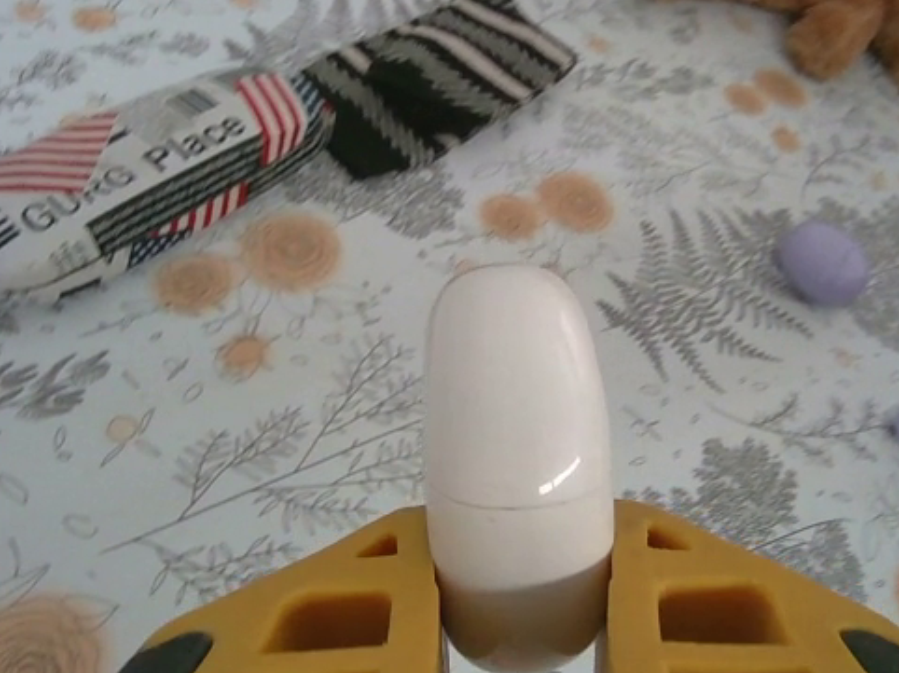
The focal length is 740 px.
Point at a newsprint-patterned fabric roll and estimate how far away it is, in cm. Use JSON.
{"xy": [66, 211], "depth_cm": 25.6}
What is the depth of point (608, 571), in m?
0.078
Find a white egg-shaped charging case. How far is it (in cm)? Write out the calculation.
Position in the image: (519, 444)
Opposite edges: (426, 473), (611, 465)
Apparent size = √((611 - 426)² + (473 - 465)²) = 185 px
Physical size ≈ 1.9 cm
Depth = focal length × physical size / apparent size = 740 × 1.9 / 185 = 7.6 cm
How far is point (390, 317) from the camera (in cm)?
31.1
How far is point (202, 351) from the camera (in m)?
0.278
